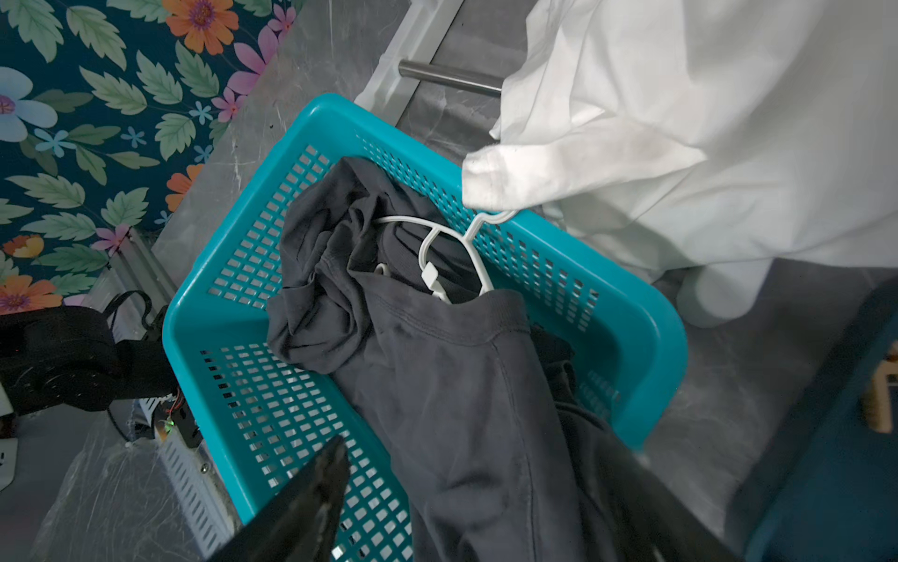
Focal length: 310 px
Tell me whether the dark garment near (437, 379) is left or right of the end effector.
Answer:
Left.
What forward advance puts the fingertips level with the dark garment near (437, 379)?
Answer:
About 76 mm.
